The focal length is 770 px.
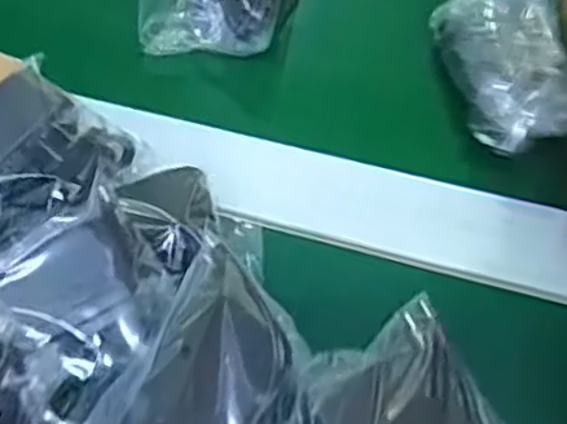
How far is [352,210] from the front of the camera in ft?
1.351

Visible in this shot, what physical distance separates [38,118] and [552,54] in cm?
28.1

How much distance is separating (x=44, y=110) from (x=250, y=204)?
0.122 m

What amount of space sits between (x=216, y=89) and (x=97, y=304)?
22.4 cm

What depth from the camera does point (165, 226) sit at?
1.190ft

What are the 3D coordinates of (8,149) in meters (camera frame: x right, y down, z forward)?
(-0.144, -0.033, 0.392)

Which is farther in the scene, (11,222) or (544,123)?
(544,123)

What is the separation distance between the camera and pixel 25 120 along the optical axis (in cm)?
39.8

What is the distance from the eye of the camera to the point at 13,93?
15.82 inches

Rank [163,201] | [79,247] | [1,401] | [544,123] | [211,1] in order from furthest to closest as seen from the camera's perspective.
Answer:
[211,1], [544,123], [163,201], [79,247], [1,401]

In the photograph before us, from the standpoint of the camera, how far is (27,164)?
0.395m

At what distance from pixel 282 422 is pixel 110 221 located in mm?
113

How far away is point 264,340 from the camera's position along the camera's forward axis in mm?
327

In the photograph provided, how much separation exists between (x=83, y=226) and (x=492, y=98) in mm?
234

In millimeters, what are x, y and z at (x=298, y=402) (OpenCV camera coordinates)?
(5, 77, 322)

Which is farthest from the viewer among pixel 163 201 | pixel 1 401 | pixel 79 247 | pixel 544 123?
pixel 544 123

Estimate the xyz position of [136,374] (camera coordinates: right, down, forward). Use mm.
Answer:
(-57, 62, 298)

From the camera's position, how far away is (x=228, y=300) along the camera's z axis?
0.323m

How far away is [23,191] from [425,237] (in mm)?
207

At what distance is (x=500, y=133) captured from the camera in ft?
1.401

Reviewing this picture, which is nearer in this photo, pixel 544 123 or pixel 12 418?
pixel 12 418

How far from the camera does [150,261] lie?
1.140 ft

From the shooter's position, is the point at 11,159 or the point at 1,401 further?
the point at 11,159
